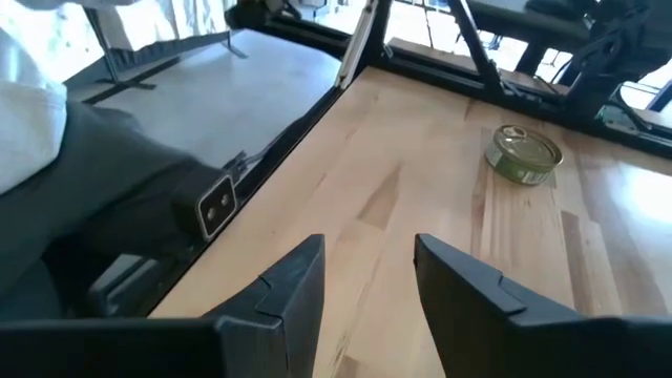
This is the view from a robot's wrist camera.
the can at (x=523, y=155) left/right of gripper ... right
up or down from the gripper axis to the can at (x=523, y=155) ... down
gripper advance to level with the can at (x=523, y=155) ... 11.9 inches
